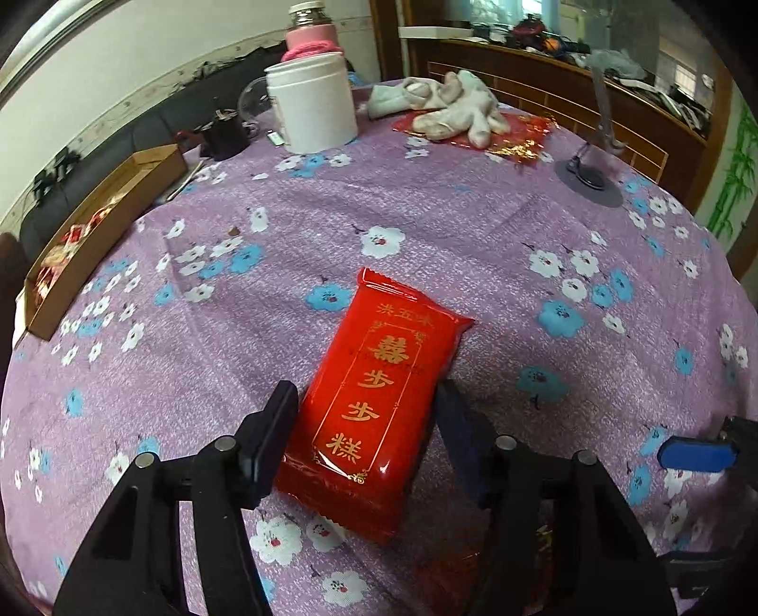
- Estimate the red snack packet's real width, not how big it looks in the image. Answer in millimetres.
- 53 millimetres
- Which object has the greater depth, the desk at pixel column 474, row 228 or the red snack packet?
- The desk
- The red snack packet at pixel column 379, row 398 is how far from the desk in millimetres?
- 123 millimetres
